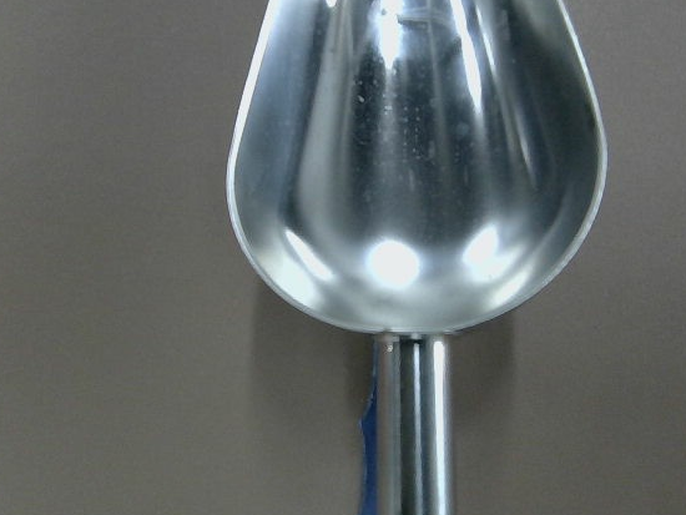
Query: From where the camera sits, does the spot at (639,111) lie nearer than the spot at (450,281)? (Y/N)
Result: N
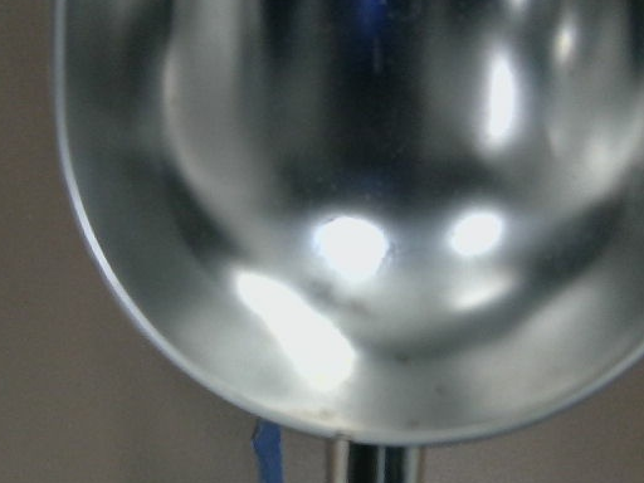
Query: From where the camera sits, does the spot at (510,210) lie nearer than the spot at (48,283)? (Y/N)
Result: Y
